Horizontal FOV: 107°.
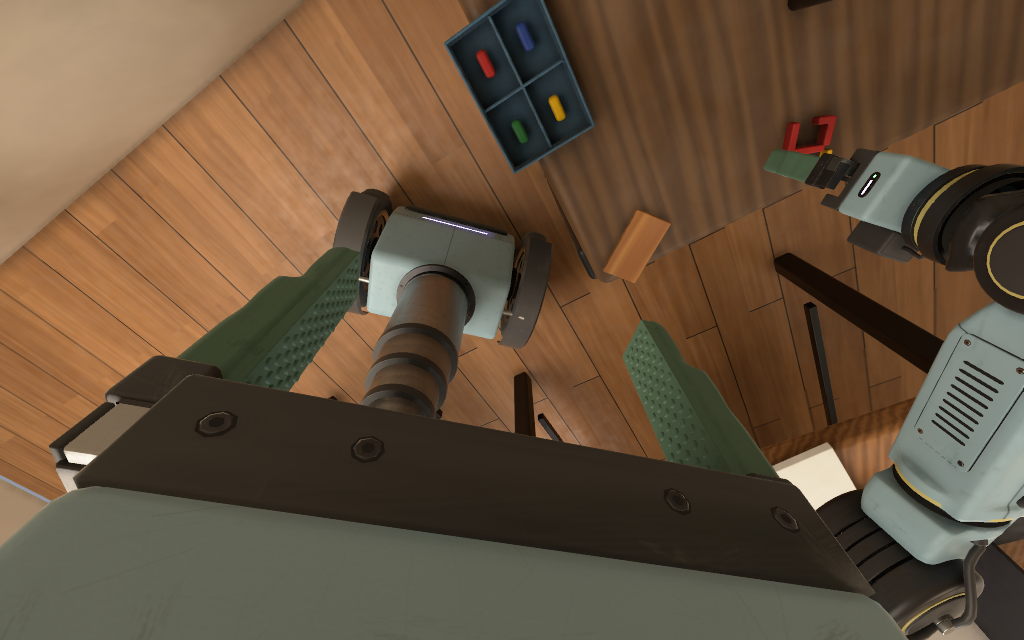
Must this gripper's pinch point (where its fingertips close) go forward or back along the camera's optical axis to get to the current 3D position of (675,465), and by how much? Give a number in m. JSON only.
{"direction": "back", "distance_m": 0.082}

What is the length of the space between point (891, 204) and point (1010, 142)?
5.007ft

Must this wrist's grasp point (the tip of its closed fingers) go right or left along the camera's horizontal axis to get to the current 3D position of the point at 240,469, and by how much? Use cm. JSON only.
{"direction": "left", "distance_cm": 3.1}

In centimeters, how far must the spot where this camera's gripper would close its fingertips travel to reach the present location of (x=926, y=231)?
32.3

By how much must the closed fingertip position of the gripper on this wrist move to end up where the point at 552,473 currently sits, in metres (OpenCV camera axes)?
(0.010, 0.029, -0.091)

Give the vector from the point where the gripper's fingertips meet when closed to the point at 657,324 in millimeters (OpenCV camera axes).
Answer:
(62, 6, 0)

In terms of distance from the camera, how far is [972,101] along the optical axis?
42.4 cm

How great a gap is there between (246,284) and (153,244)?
0.964 ft

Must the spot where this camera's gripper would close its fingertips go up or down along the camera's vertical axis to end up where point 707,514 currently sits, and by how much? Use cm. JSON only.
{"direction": "down", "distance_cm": 3.7}

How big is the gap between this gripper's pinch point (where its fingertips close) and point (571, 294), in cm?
124.8

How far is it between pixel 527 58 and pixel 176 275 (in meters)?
1.506

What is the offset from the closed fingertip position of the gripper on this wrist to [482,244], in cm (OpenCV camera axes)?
(-7.5, -19.7, 87.1)

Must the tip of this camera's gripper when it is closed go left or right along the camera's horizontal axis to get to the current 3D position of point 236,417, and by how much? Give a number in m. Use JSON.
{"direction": "left", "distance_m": 0.036}

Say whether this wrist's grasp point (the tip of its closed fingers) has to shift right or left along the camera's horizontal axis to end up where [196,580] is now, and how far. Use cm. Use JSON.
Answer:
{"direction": "left", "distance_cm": 2.7}

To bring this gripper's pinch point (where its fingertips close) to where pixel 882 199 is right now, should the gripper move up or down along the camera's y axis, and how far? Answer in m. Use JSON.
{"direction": "up", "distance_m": 0.084}

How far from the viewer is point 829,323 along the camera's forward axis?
4.759ft

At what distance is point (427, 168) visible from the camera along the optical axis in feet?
3.789

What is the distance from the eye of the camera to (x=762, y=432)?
68.89 inches

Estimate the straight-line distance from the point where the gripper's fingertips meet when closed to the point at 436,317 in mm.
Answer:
624

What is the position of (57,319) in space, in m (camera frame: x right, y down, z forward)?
(-1.676, -0.002, 1.413)
